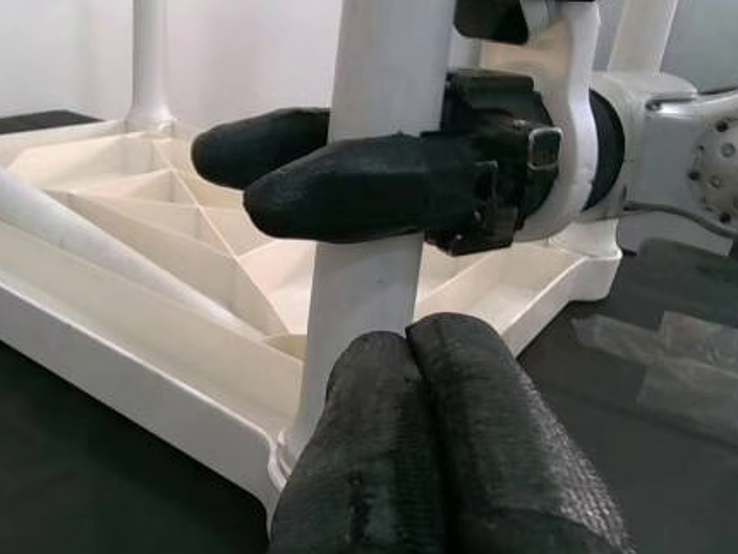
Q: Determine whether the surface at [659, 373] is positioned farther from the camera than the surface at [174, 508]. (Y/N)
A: Y
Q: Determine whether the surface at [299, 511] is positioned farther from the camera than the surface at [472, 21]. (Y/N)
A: N
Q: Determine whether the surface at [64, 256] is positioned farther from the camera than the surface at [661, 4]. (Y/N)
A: N
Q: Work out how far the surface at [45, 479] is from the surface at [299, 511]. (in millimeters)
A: 250 mm
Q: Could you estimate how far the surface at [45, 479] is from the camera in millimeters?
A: 275 mm
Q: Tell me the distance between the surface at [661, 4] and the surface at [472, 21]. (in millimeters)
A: 284 mm
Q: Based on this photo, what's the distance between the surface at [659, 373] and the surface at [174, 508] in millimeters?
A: 296 mm
